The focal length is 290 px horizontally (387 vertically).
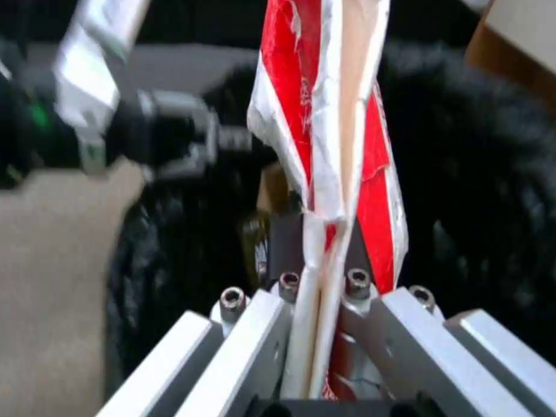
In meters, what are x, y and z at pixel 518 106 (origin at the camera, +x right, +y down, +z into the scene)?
(0.132, -0.042, 0.157)

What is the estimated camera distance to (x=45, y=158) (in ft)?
0.587

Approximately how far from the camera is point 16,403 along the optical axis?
402 millimetres

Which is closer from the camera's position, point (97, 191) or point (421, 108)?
point (421, 108)

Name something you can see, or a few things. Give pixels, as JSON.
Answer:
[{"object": "red-white folded carton", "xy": [333, 115]}]

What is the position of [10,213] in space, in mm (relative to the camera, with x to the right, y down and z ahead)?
(-516, 7, 563)

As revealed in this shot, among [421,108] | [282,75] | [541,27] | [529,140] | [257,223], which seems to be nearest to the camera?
[282,75]

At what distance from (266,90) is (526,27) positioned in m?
0.774

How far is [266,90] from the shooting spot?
12.1 cm

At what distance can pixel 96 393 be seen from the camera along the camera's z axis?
1.375ft

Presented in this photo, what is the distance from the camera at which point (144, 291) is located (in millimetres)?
187

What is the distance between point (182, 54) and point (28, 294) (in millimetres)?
417

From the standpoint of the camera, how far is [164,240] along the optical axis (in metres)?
0.203

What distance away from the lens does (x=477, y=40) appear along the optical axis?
72.5 centimetres

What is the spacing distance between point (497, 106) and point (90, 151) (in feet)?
0.805

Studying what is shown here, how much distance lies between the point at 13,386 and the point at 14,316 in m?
0.090

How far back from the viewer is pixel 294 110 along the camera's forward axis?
0.119 m

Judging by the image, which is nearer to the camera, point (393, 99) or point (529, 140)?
point (529, 140)
